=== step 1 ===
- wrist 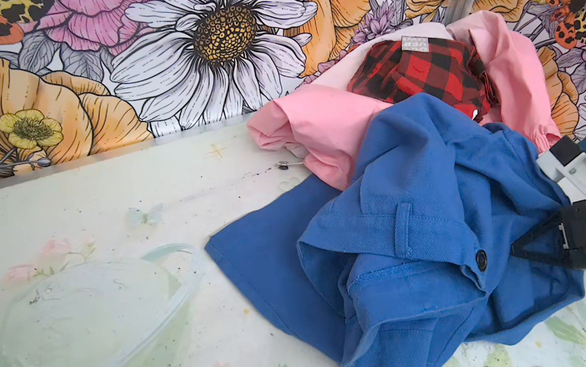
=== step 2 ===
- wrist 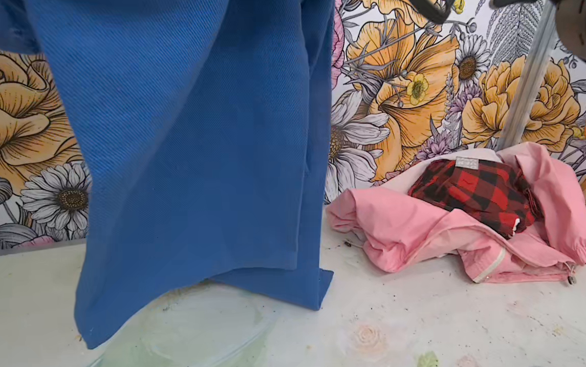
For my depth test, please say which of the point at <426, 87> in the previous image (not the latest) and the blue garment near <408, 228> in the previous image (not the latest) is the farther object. The point at <426, 87> in the previous image (not the latest)
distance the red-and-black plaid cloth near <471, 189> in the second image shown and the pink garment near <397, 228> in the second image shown 224mm
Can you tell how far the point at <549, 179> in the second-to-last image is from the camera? 370mm
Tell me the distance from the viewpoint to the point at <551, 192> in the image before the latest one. 376mm
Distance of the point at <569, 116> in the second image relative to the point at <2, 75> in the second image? 1084mm
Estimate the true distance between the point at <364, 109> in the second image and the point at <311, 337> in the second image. 454mm
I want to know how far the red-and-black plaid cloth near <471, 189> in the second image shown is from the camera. 683mm
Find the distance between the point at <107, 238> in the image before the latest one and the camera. 465mm
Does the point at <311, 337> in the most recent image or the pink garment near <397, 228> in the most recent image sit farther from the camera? The pink garment near <397, 228> in the most recent image
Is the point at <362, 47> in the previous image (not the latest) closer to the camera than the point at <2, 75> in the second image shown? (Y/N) N
